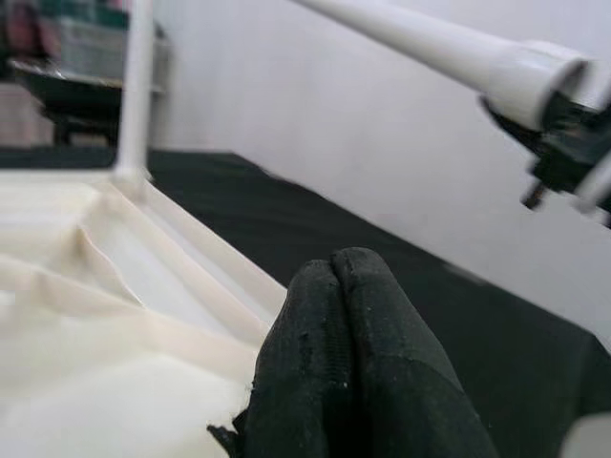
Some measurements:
I want to know how far the surface at (356, 394) is from the surface at (343, 270). Roughly is fine.
3 centimeters

So which is further, the surface at (257, 402) or the surface at (543, 132)?
the surface at (543, 132)

Straight-line distance, the surface at (304, 314) to the surface at (543, 132)? Roughly is fine.
27 centimeters

How far off is the surface at (472, 424) from whoever took this picture? Roughly is fine.
6 centimeters

From the camera, how far is the surface at (304, 314)? Roughly is fine.
7 centimeters

Find out if the surface at (304, 332) is farther than 9 centimeters from the camera
no

What depth would a depth sensor at the camera report for the surface at (343, 270)? Roughly is fine.
8 centimeters

